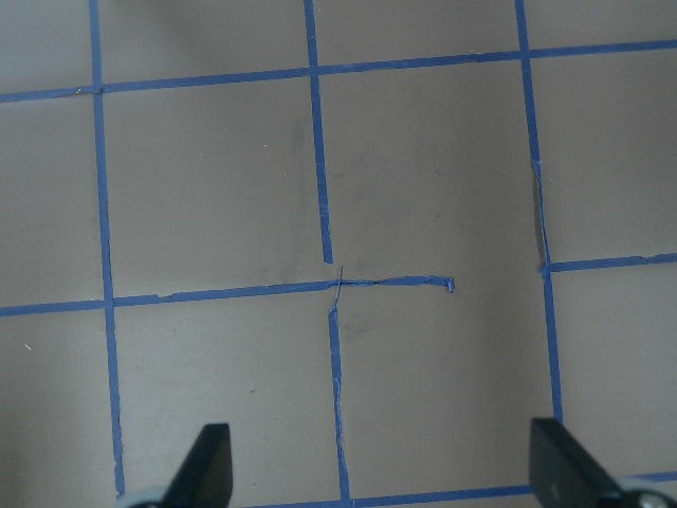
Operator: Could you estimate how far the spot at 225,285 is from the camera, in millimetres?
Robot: ~539mm.
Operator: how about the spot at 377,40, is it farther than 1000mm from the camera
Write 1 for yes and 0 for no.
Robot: 0
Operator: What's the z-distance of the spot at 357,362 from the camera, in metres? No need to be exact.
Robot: ~0.54m.
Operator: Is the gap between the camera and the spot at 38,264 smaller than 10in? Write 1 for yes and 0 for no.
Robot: 0
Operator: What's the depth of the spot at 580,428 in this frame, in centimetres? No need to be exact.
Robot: ~53cm.
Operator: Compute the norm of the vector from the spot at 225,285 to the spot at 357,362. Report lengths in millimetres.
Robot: ~167mm.
